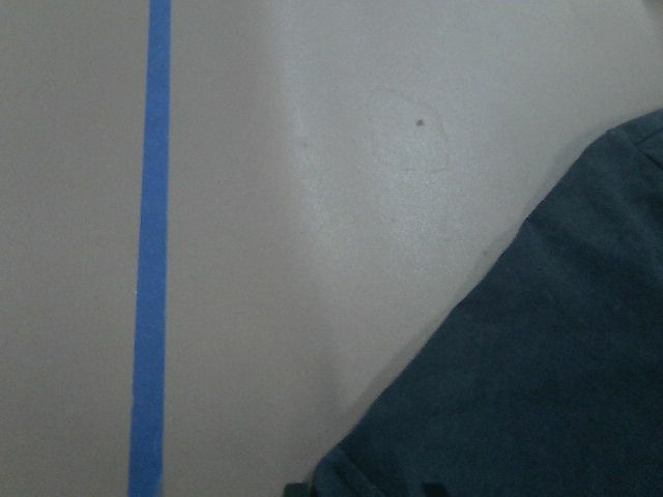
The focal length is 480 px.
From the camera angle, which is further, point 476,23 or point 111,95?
point 476,23

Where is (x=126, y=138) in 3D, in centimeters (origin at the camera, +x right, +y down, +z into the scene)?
(-8.4, -4.7, 19.8)

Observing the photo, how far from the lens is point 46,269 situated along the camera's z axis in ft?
0.558

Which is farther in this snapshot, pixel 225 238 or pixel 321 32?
pixel 321 32

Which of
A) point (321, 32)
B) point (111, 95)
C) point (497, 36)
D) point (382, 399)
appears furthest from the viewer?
point (497, 36)

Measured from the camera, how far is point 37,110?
0.196 m

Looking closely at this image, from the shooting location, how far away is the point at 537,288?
20.5cm

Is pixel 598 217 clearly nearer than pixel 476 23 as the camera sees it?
Yes

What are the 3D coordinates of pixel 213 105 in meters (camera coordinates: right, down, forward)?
(-0.052, -0.065, 0.214)

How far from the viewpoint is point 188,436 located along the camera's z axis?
157 millimetres

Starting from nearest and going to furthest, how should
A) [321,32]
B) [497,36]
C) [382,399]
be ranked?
[382,399]
[321,32]
[497,36]

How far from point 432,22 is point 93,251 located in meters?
0.211

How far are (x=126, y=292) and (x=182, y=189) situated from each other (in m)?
0.047

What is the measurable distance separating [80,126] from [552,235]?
0.208 meters

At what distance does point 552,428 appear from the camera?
7.09 inches

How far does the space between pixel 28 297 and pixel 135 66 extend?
0.111m

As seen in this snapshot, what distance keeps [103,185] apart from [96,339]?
61mm

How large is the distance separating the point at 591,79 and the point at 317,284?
20.6 cm

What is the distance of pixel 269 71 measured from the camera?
0.228 meters

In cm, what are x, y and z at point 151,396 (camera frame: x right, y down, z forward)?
(-6.0, 4.8, 16.0)

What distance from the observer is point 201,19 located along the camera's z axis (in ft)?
0.767

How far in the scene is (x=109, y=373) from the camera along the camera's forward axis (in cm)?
16.0

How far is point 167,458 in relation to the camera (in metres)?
0.153
